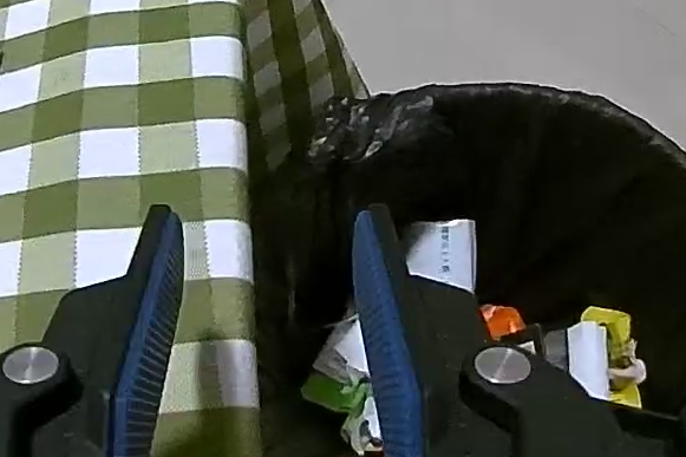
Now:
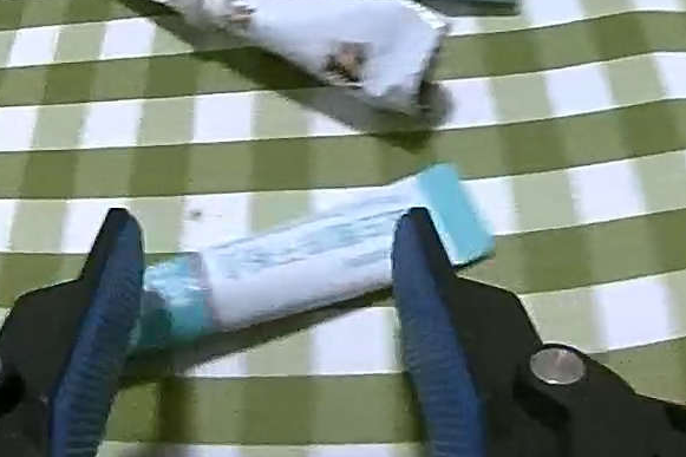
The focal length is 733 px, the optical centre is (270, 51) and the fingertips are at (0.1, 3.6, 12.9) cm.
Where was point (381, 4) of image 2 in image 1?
out of view
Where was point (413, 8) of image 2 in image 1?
out of view
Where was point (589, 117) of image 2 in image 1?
[5, 198]
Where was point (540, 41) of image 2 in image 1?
out of view
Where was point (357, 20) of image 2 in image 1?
out of view
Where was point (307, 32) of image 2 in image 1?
out of view
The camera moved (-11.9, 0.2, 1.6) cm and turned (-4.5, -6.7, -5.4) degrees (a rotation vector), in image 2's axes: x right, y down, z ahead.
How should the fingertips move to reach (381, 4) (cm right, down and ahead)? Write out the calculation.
In image 1: out of view, so can't triangulate
Depth ≈ 16.7 cm
Right of the camera = (x - centre x) * depth / focal length = (381 - 270) * 16.7 / 733 = 2.5 cm
Down from the camera = (y - centre y) * depth / focal length = (4 - 51) * 16.7 / 733 = -1.1 cm
Offset = (right, down, depth) - fingertips = (2.5, -1.1, 16.7) - (0.1, 3.6, 12.9) = (2.4, -4.7, 3.8) cm
Would closing now pinch that exact spot? no
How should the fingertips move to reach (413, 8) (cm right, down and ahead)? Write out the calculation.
In image 1: out of view, so can't triangulate
Depth ≈ 16.4 cm
Right of the camera = (x - centre x) * depth / focal length = (413 - 270) * 16.4 / 733 = 3.2 cm
Down from the camera = (y - centre y) * depth / focal length = (8 - 51) * 16.4 / 733 = -1.0 cm
Offset = (right, down, depth) - fingertips = (3.2, -1.0, 16.4) - (0.1, 3.6, 12.9) = (3.1, -4.6, 3.5) cm
Would closing now pinch that exact spot? no
